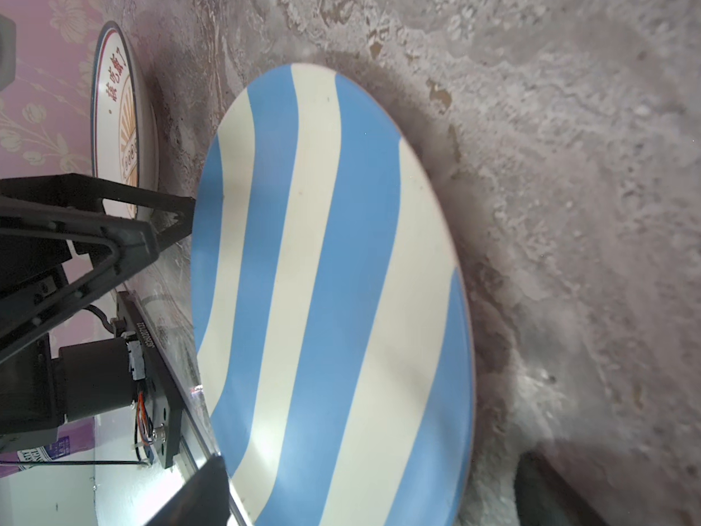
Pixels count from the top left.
Could you figure out which of the spot at pixel x=472, y=379 and the spot at pixel x=331, y=180 is farther away?
Looks like the spot at pixel x=331, y=180.
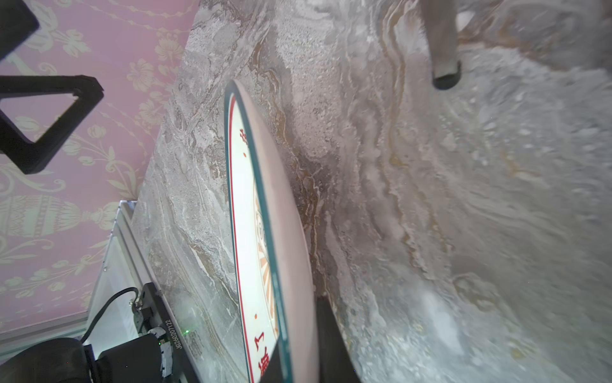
Could you figure out which of the spot at pixel x=422, y=198 and the spot at pixel x=134, y=324 is farther away?
Looks like the spot at pixel x=134, y=324.
